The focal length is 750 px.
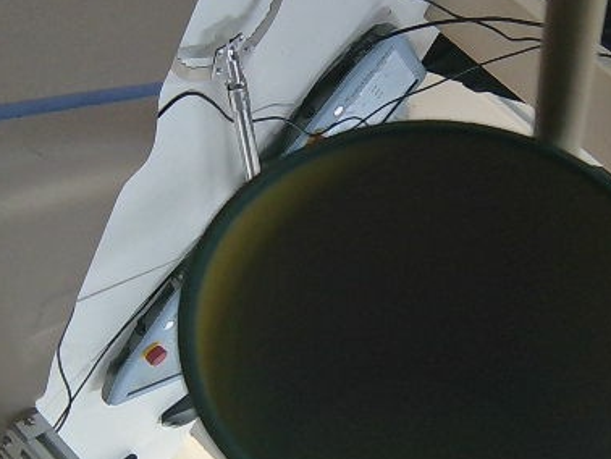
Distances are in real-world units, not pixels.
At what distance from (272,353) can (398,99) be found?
0.956 m

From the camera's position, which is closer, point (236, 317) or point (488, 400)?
point (236, 317)

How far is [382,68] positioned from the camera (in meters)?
0.966

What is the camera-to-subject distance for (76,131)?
473 mm

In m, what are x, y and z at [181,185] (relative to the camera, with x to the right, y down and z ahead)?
(-0.137, -0.049, 0.861)

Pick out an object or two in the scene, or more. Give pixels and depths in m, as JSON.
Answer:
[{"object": "wooden dowel", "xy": [574, 12], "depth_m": 0.117}]

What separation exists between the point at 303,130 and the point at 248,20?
228 millimetres

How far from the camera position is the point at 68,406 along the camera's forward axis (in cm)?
103.3

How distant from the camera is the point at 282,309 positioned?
0.472 ft

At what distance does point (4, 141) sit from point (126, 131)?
9.2 cm

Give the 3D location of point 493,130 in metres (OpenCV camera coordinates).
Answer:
(0.031, -0.016, 0.123)

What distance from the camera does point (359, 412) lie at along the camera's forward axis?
171 millimetres

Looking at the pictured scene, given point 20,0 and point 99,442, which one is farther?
point 99,442

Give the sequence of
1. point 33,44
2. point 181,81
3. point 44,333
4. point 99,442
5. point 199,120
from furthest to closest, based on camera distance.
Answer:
point 99,442, point 199,120, point 181,81, point 44,333, point 33,44

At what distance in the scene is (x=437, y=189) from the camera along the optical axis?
0.133m

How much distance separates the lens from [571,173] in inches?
4.71

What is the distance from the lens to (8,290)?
54.2 cm

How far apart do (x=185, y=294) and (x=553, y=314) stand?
0.069m
